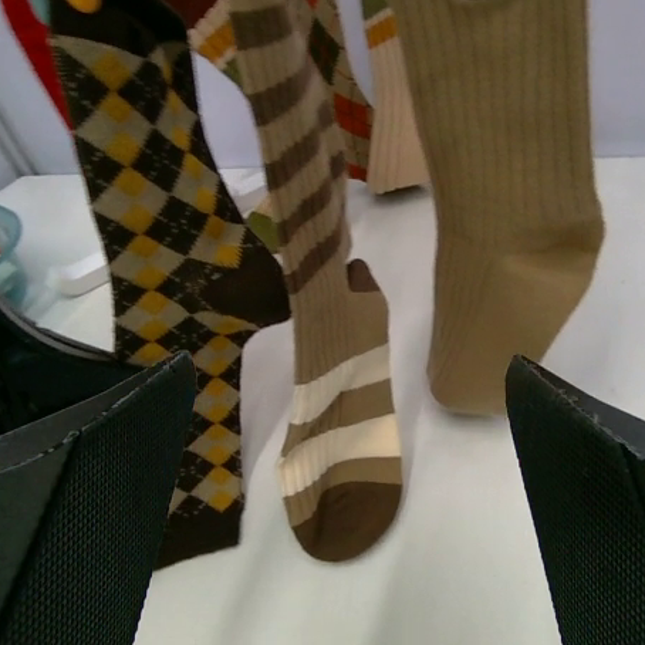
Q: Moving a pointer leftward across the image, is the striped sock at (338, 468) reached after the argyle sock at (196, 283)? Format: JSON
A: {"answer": "no"}
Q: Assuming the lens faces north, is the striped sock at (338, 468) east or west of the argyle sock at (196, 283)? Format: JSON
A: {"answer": "east"}
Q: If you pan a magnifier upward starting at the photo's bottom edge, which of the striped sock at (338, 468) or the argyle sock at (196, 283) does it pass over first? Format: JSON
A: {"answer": "the striped sock"}
